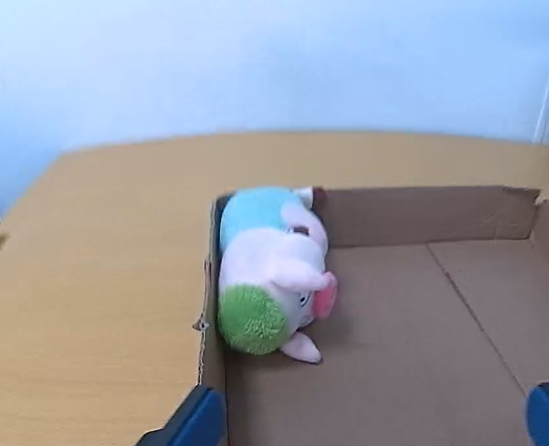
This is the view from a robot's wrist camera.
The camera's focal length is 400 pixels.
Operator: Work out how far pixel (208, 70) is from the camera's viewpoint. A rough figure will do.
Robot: I'd estimate 0.88 m.
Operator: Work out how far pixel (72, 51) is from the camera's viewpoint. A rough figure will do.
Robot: I'd estimate 0.80 m.
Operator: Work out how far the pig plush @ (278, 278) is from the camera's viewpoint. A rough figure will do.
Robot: I'd estimate 0.31 m.
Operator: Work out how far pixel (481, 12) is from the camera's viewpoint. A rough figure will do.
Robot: I'd estimate 0.83 m.
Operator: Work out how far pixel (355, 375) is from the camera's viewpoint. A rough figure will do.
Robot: I'd estimate 0.32 m.
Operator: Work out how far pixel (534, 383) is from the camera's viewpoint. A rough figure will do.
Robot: I'd estimate 0.29 m.
